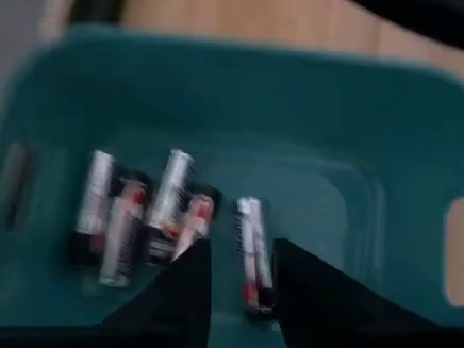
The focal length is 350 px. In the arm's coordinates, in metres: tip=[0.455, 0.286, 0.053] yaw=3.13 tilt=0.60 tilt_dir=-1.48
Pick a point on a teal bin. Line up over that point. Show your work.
Teal bin: at (291, 90)
Spot straight below the gripper: (237, 261)
Offset right in the image ≈ 0.020 m
Offset up in the image ≈ 0.059 m
Image right, in the arm's axes = (cos(yaw), sin(yaw)) = (cos(3.13), sin(3.13)) = (-1.000, 0.012)
Image up, in the arm's axes = (-sin(yaw), cos(yaw)) = (-0.012, -1.000)
Move = offset right * image right + offset up * image up = 0.020 * (-1.000, 0.012) + 0.059 * (-0.012, -1.000) = (-0.021, -0.059) m
Goal = tip + move = (0.455, 0.286) + (-0.021, -0.059) = (0.434, 0.227) m
Distance to move = sqrt((-0.021)^2 + (-0.059)^2) = 0.063 m
Lined up before the move (within 0.02 m)? 0.063 >= 0.02, so no
